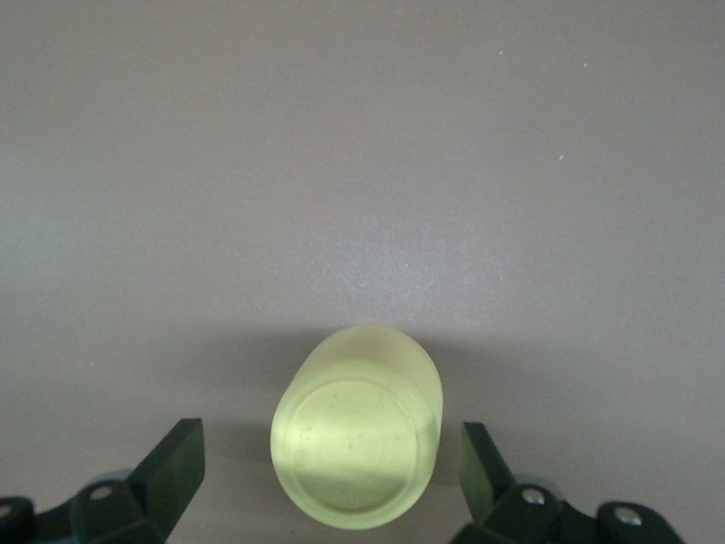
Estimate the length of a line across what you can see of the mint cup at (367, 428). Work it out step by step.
Physical size ≈ 5.6 cm
Opposite edges: (278, 408), (437, 444)
Size in the image = sqrt((437 - 278)^2 + (444 - 408)^2) = 163 px
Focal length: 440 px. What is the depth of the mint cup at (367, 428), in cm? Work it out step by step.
Distance = focal length * physical size / size in the image = 440 * 5.6 / 163 = 15.1 cm
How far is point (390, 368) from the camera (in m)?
0.15
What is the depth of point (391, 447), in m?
0.14
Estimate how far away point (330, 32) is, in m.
0.24
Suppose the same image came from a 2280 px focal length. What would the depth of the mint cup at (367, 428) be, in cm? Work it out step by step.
Distance = focal length * physical size / size in the image = 2280 * 5.6 / 163 = 78.3 cm
